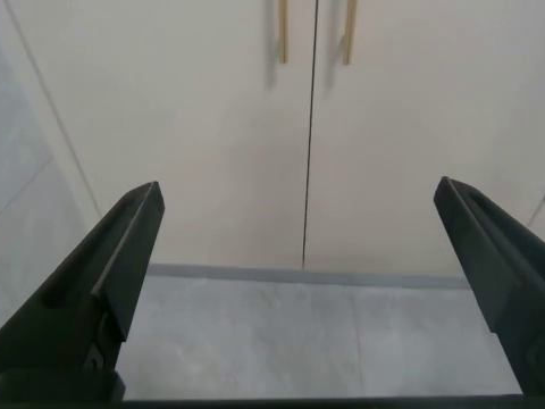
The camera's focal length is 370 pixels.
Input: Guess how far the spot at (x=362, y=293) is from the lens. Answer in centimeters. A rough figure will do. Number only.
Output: 83
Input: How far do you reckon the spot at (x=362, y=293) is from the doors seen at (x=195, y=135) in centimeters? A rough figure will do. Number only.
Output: 52
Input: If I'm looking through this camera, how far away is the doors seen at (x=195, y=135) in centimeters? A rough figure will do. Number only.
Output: 56
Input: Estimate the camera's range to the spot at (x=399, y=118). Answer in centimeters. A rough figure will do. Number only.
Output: 51
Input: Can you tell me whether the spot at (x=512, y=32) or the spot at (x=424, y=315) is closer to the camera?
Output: spot at (x=512, y=32)
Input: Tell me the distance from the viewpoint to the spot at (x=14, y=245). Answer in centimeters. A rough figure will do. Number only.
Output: 53
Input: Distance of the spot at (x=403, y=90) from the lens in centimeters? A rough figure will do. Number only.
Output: 48
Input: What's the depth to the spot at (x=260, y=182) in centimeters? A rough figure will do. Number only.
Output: 61
